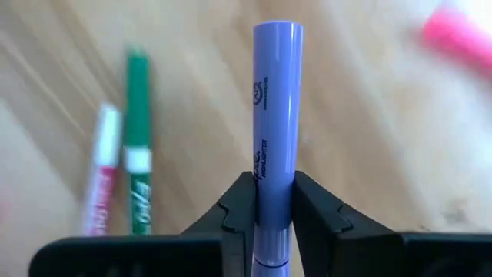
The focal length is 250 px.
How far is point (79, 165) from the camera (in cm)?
12.8
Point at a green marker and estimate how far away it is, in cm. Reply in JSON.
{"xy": [137, 138], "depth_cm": 12.1}
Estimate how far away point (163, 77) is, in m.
0.13
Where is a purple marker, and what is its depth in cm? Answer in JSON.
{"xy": [277, 54], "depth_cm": 7.7}
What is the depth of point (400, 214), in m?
0.15
